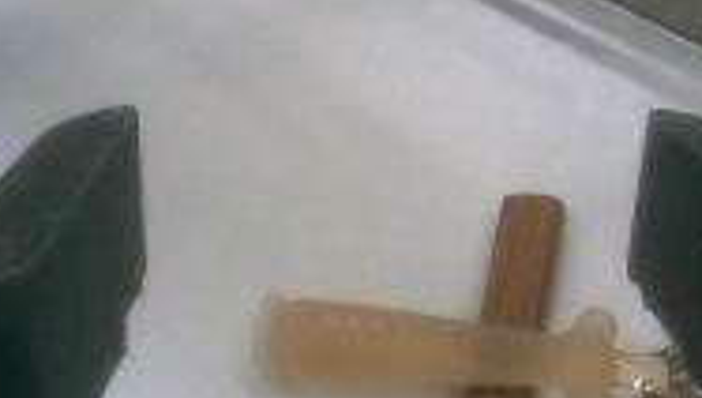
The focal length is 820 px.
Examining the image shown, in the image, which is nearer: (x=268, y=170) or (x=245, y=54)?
(x=268, y=170)

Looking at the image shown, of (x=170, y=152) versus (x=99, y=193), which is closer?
(x=99, y=193)

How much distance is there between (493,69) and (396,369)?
0.376 feet

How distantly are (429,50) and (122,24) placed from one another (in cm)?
12.0

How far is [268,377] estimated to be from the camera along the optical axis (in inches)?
8.04

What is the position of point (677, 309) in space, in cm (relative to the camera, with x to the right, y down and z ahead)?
(3.8, 1.3, 9.8)

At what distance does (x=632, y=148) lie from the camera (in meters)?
0.233

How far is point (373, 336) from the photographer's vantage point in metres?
0.185

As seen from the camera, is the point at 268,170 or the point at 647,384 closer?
the point at 647,384

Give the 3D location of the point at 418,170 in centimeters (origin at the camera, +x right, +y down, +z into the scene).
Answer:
(1.9, -0.9, 23.9)

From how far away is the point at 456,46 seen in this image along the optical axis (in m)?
0.270

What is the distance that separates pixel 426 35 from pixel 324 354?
129 mm

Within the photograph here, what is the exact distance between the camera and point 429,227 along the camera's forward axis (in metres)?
0.226

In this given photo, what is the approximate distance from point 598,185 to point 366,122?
71mm

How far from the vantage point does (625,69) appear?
0.253 m

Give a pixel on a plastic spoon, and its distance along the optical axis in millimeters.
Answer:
[441,343], 182 millimeters

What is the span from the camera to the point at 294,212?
0.771ft

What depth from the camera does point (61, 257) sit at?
0.238ft
